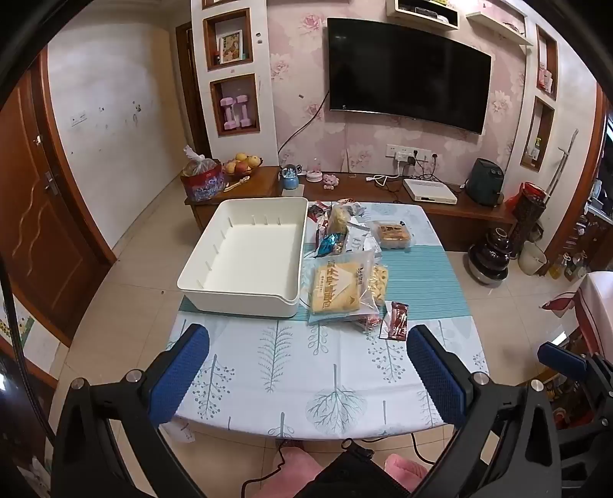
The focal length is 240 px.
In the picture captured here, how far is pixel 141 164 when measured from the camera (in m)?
1.80

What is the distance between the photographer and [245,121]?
1280 mm

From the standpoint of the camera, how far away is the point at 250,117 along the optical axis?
49.76 inches

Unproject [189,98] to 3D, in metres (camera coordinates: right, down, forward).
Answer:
(-1.400, -1.960, 2.117)

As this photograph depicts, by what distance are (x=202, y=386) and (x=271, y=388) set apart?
0.422ft

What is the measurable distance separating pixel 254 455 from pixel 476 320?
137.0 centimetres

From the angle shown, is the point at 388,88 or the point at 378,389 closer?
the point at 378,389

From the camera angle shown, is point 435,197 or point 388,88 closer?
point 388,88

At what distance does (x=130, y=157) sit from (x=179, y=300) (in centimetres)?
153.4

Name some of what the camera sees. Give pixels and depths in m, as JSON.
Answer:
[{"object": "teal striped runner", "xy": [417, 276], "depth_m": 0.513}, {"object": "whole dark wall-mounted television", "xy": [406, 73], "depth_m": 0.956}, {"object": "tabletop", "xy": [330, 390], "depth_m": 0.351}, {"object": "white rectangular plastic bin", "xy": [245, 283], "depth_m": 0.523}, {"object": "small dark red sachet", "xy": [396, 320], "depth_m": 0.426}]

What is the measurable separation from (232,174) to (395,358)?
124.8cm

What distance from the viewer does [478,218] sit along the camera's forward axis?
1228 mm

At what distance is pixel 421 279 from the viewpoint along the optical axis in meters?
0.51

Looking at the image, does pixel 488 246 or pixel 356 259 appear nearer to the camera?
pixel 356 259

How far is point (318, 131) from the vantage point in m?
1.36

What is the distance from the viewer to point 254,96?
3.741 feet

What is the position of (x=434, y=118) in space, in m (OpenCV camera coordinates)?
(0.820, -0.896, 1.132)

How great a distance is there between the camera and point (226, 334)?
0.43 m
